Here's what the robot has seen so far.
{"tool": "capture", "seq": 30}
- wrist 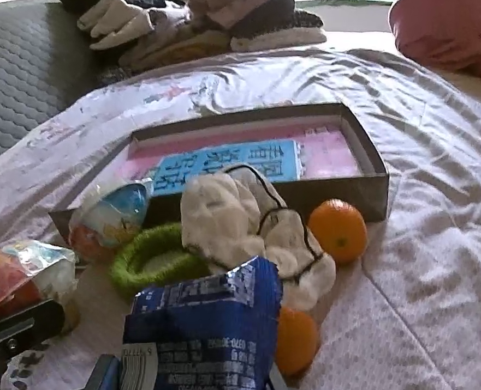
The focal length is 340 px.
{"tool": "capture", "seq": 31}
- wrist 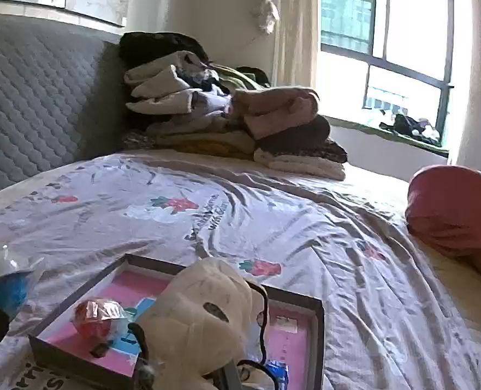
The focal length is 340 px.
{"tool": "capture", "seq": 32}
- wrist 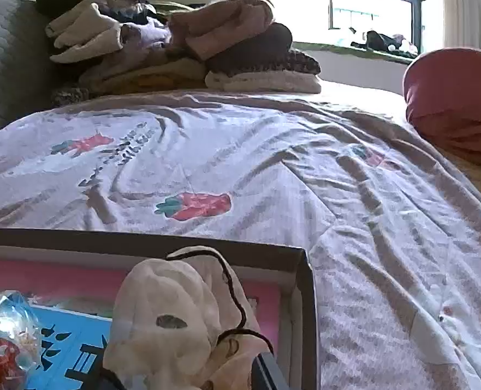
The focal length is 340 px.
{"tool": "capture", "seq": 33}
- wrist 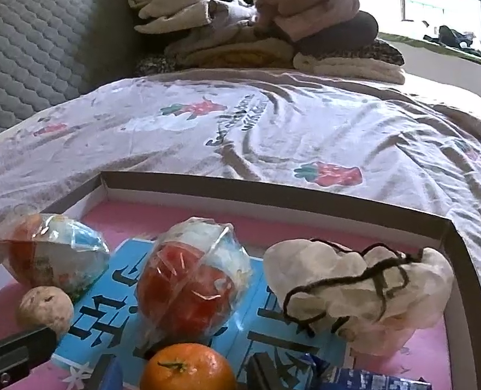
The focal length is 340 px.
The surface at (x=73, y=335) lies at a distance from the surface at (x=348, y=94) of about sixty-six centimetres.
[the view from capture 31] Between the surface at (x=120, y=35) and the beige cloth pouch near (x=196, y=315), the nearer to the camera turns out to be the beige cloth pouch near (x=196, y=315).
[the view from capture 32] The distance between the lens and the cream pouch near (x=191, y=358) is nine centimetres.
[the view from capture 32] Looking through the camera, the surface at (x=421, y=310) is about nineteen centimetres away.
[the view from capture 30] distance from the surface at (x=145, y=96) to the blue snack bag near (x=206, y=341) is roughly seventy-seven centimetres
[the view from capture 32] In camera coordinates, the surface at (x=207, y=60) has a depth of one hundred five centimetres.
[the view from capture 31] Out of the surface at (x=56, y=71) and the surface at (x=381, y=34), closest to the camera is the surface at (x=56, y=71).
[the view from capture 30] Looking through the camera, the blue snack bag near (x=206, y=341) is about nine centimetres away.
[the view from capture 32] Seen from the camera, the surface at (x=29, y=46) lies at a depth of one hundred two centimetres.
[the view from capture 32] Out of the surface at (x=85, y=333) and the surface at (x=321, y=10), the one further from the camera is the surface at (x=321, y=10).
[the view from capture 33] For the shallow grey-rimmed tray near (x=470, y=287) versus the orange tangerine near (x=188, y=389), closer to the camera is the orange tangerine.
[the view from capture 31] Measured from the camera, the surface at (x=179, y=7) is two hundred fifty-one centimetres away.
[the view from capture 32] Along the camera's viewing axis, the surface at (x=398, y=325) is eighteen centimetres out.
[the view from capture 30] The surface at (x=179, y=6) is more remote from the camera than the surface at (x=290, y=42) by twenty-five centimetres.
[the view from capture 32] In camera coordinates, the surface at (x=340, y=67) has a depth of two hundred fifty centimetres.
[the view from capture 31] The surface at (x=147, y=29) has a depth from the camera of two hundred ten centimetres.
